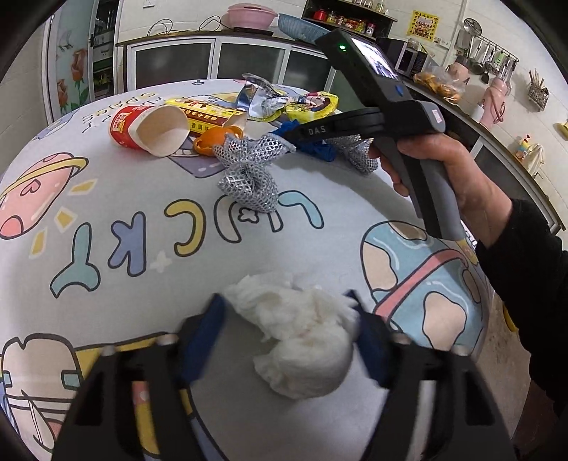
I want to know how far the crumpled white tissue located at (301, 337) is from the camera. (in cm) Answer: 8.7
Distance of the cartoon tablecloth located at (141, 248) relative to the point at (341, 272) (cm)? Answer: 14.8
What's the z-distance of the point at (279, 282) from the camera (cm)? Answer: 11.9
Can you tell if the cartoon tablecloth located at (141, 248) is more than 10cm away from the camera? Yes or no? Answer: yes
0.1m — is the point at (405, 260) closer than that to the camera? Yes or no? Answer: no
